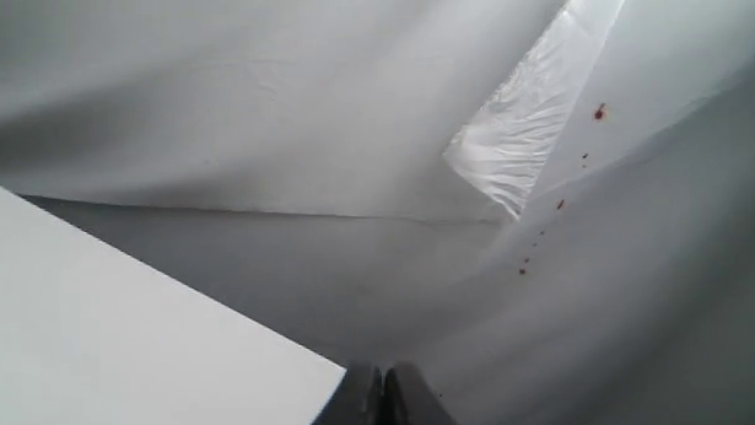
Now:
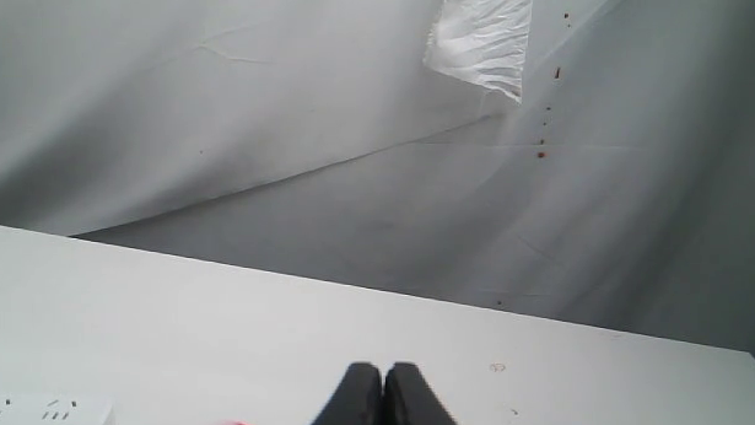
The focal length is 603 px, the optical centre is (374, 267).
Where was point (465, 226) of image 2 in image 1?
[433, 314]
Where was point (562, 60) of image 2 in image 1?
[568, 195]
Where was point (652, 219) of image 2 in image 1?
[605, 364]
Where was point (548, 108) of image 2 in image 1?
[542, 233]
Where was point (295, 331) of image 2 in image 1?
[240, 384]
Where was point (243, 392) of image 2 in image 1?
out of view
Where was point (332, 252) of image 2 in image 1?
[299, 296]
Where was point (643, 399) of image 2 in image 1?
out of view
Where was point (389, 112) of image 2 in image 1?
[396, 187]
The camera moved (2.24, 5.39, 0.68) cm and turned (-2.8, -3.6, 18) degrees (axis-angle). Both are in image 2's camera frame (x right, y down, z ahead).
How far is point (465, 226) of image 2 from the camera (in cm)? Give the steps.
In image 1: (433, 314)
Lens distortion: small
Without the rotation = (433, 314) rotated by (2.8, 3.6, -18) degrees = (478, 259)
Shift in y = 259 − 226 = 33 px
Pixels from centre = 259 − 267 = -8 px
Depth = (focal length × move down − pixels from centre × move ahead) ÷ shift = (603 × 5.39 − (-8) × 0.68) ÷ 33 = (3250.17 − (-5.44)) ÷ 33 = 3255.61 ÷ 33 = 98.7 cm
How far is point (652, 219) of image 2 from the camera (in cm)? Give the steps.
In image 1: (605, 364)
Lens distortion: small
Without the rotation = (605, 364) rotated by (2.8, 3.6, -18) degrees = (663, 253)
Shift in y = 253 − 219 = 34 px
Pixels from centre = 253 − 267 = -14 px
Depth = (focal length × move down − pixels from centre × move ahead) ÷ shift = (603 × 5.39 − (-14) × 0.68) ÷ 34 = (3250.17 − (-9.52)) ÷ 34 = 3259.69 ÷ 34 = 95.9 cm
